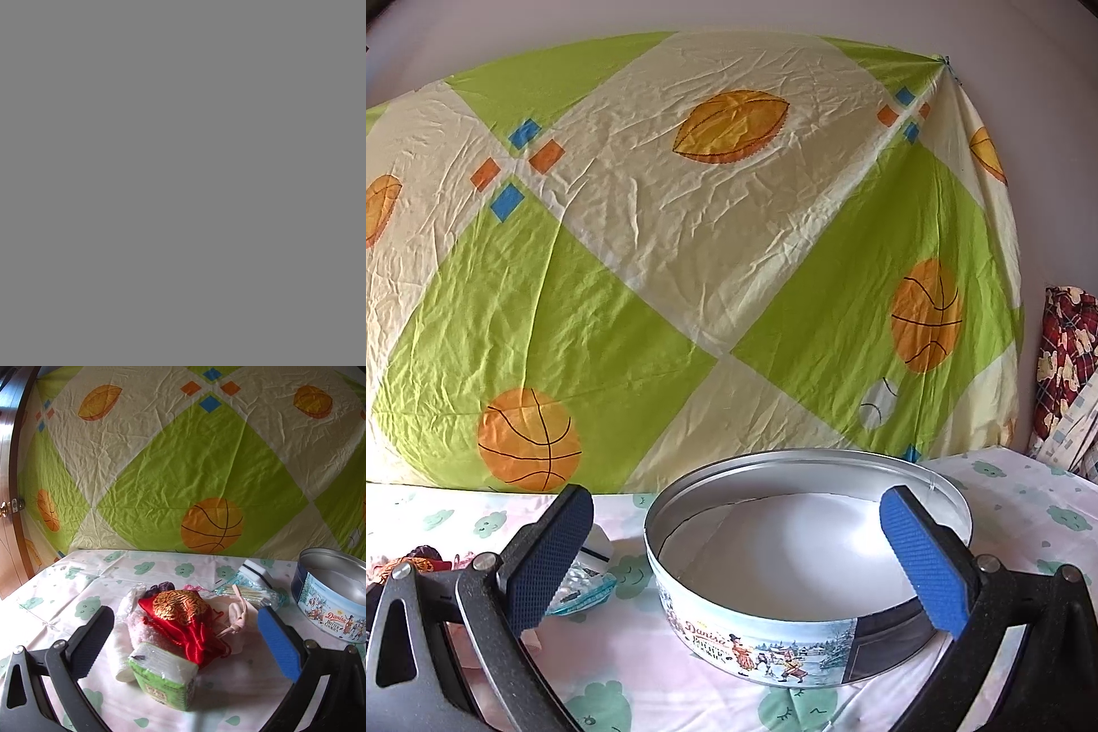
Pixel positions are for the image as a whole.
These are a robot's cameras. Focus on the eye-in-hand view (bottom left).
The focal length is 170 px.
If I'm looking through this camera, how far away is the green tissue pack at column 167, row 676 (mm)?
93 millimeters.
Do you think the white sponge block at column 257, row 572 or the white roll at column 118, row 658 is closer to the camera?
The white roll.
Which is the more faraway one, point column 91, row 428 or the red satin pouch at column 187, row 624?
Point column 91, row 428.
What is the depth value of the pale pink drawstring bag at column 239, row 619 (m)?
0.16 meters.
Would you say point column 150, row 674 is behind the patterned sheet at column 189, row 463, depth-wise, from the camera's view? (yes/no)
No.
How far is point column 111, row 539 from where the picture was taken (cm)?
47 centimeters.
